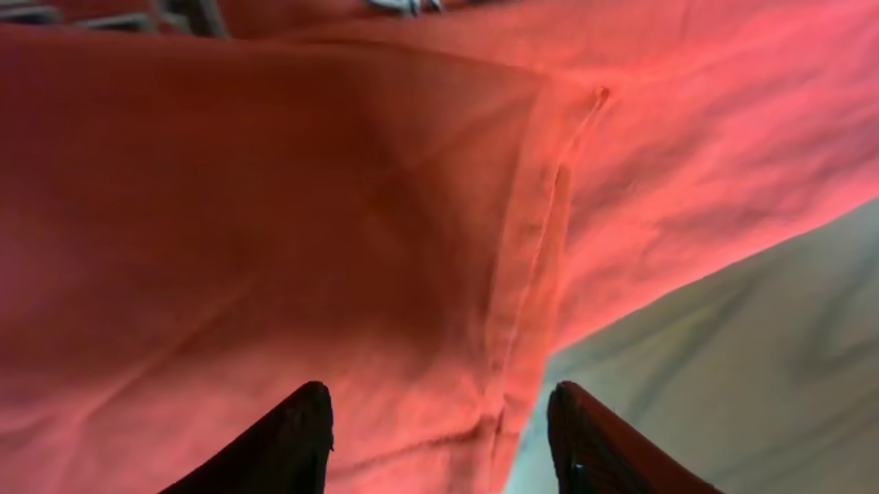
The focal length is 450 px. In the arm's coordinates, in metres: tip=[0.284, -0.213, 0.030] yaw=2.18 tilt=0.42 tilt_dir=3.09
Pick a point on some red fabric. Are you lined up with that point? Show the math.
Red fabric: at (275, 206)
Where the gripper would land: (407, 348)
Gap right in the picture ≈ -0.035 m
Gap up in the picture ≈ 0.041 m
Picture right, in the arm's axes = (cos(yaw), sin(yaw)) = (cos(2.18), sin(2.18)) = (-0.572, 0.820)
Picture up, in the arm's axes = (-sin(yaw), cos(yaw)) = (-0.820, -0.572)
Move = gap right × picture right + gap up × picture up = -0.035 × (-0.572, 0.820) + 0.041 × (-0.820, -0.572) = (-0.014, -0.052) m
Goal = tip + move = (0.284, -0.213) + (-0.014, -0.052) = (0.270, -0.265) m
Distance to move = √((-0.014)² + (-0.052)²) = 0.054 m
Lined up (within 0.02 m)? 0.054 ≥ 0.02, so no
